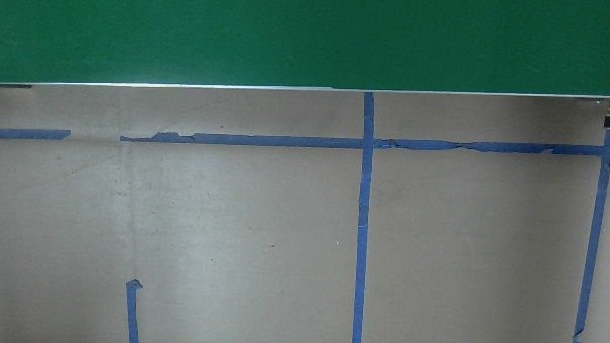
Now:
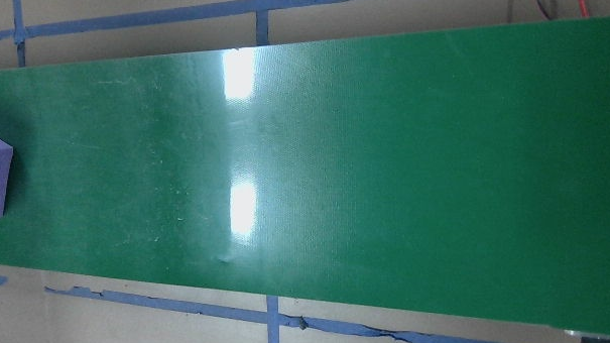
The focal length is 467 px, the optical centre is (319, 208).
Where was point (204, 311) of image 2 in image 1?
[303, 143]
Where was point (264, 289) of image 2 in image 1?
[416, 84]
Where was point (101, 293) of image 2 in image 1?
[192, 136]
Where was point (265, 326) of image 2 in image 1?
[360, 151]
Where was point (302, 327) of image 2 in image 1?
[393, 148]
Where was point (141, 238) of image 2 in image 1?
[304, 49]
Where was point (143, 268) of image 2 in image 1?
[304, 76]
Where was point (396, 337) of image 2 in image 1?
[469, 147]
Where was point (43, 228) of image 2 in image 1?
[195, 44]
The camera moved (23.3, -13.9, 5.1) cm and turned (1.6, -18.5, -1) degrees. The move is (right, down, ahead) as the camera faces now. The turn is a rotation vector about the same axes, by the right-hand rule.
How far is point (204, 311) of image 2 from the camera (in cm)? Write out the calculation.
In image 1: (303, 143)
Lens distortion: small
Without the rotation = (303, 143) rotated by (-1.6, 18.5, 1) degrees = (459, 155)
Disparity in x = 459 - 204 = 255 px
Pixels from centre = 459 - 319 = 140 px
Depth = (focal length × move right - pixels from centre × move ahead) / disparity = (467 × 23.3 - 140 × 5.1) / 255 = (10881.1 - 714) / 255 = 10167.1 / 255 = 39.9 cm
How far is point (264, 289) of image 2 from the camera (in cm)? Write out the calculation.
In image 1: (416, 84)
Lens distortion: small
Without the rotation = (416, 84) rotated by (-1.6, 18.5, 1) degrees = (592, 86)
Disparity in x = 592 - 264 = 328 px
Pixels from centre = 592 - 319 = 273 px
Depth = (focal length × move right - pixels from centre × move ahead) / disparity = (467 × 23.3 - 273 × 5.1) / 328 = (10881.1 - 1392.3) / 328 = 9488.8 / 328 = 28.9 cm
